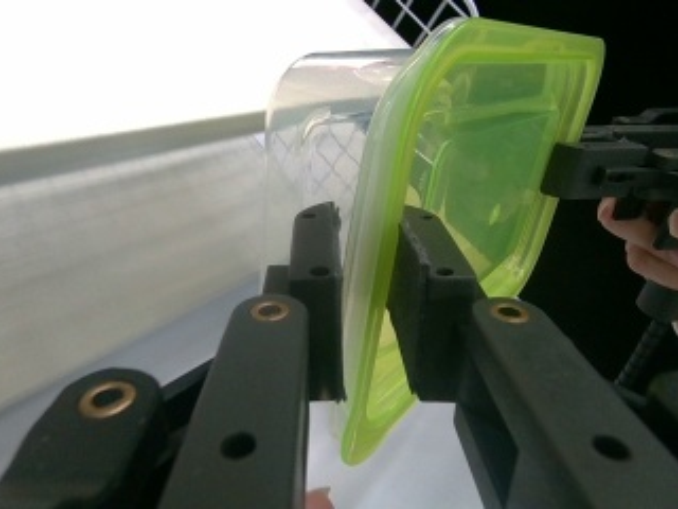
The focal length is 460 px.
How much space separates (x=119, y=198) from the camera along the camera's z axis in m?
0.37

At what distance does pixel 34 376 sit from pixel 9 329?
0.110ft

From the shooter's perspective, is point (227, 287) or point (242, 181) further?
point (242, 181)

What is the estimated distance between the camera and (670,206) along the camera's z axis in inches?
8.84

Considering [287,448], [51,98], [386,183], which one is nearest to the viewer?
[287,448]

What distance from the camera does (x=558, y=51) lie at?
0.557 feet

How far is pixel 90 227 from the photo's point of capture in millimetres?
339

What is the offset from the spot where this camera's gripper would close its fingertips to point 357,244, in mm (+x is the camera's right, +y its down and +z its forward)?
(-4, -4, -6)

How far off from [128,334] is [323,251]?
26.3 centimetres

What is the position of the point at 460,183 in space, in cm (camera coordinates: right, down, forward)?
(5.1, -3.0, 19.2)

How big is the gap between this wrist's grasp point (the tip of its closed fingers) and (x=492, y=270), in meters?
0.13

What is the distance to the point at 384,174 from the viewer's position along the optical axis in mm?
100

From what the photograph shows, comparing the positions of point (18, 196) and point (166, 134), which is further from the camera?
point (166, 134)

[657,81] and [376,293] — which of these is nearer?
[376,293]

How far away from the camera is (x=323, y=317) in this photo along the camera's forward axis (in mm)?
84

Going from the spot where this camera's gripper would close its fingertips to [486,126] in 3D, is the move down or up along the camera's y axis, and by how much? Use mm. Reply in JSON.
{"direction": "up", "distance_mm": 53}

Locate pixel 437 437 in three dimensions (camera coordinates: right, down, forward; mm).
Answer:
(87, 162, 407)

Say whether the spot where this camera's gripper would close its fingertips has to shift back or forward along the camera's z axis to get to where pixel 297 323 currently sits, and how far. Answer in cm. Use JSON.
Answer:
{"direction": "back", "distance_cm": 3.9}

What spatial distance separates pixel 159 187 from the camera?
0.40m

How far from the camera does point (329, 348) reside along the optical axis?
0.09 meters

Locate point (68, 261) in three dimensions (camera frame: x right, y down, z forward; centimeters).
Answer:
(-18.8, 0.5, 31.6)

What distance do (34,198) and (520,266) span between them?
330 millimetres

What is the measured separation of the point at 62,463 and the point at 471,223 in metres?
0.18

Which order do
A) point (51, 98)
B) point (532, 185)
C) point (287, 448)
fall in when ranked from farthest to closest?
point (51, 98)
point (532, 185)
point (287, 448)

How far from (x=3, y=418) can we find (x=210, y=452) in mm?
285

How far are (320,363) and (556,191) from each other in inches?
6.19

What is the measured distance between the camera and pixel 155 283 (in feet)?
1.12
